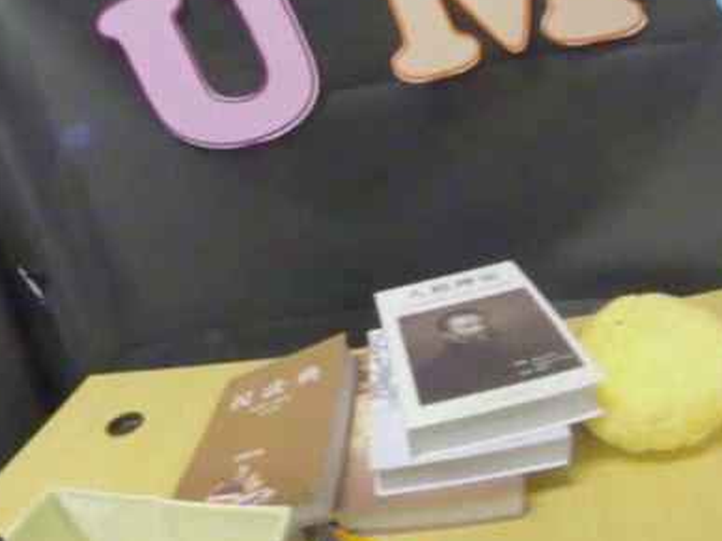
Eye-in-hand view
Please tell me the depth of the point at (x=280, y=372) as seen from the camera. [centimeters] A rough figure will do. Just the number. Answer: 69
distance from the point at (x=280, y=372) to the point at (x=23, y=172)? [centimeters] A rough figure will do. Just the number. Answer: 62
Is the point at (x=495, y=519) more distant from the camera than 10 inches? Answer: Yep
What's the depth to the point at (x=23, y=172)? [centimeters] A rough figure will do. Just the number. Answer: 92
